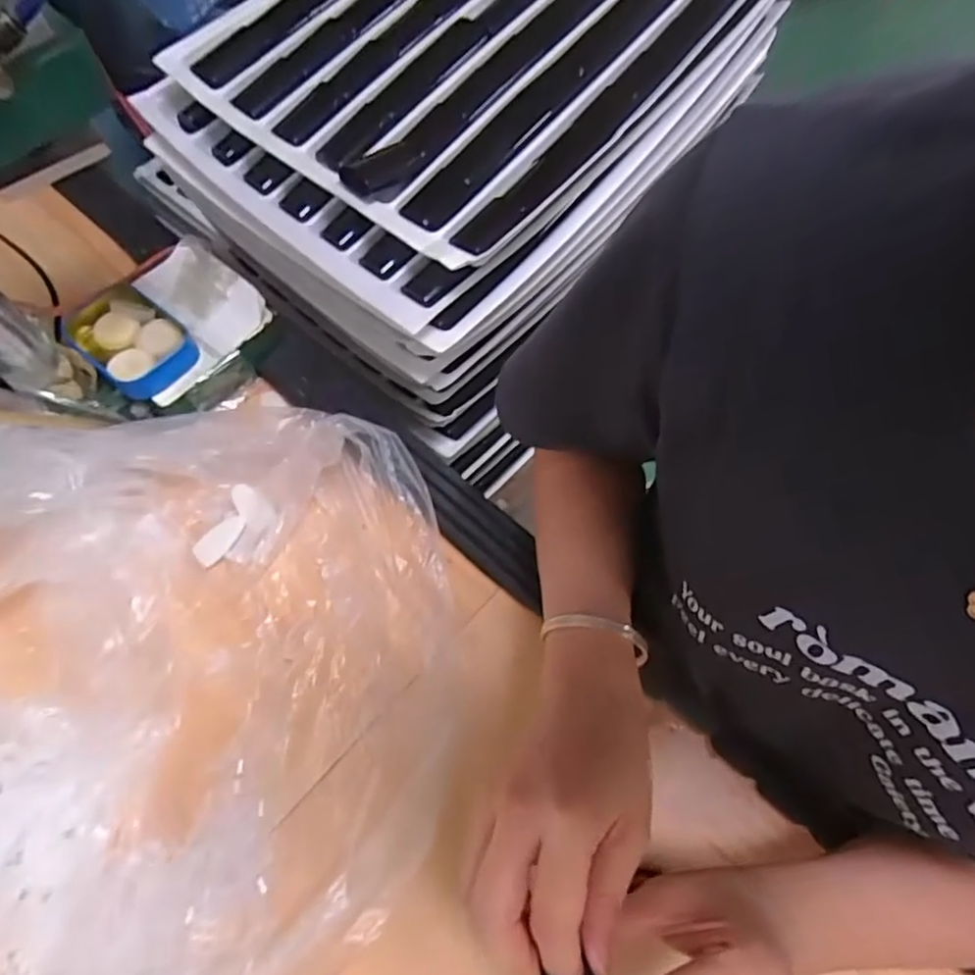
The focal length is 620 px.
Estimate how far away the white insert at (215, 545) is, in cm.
46.6
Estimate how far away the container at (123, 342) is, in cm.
49.5
